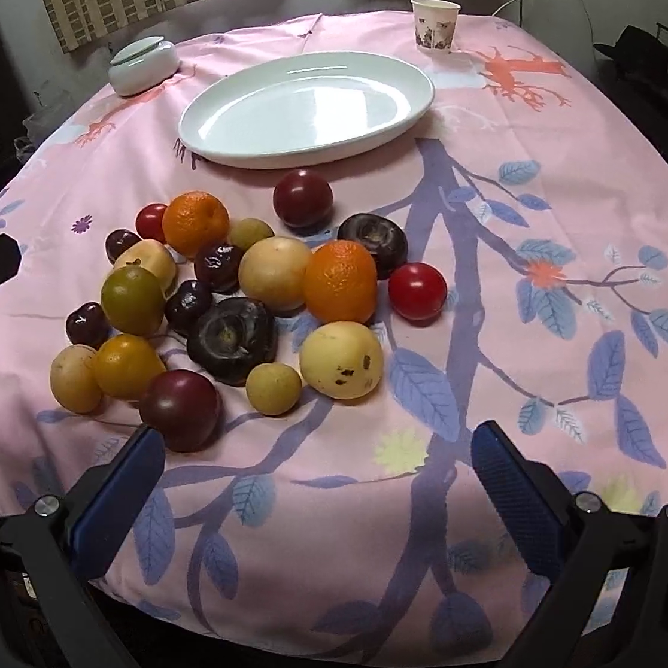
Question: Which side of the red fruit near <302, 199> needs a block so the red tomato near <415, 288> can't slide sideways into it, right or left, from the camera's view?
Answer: right

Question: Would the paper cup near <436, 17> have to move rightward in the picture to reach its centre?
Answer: no

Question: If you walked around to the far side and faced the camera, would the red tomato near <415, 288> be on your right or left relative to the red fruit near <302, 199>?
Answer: left

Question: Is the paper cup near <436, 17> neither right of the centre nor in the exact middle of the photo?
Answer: no

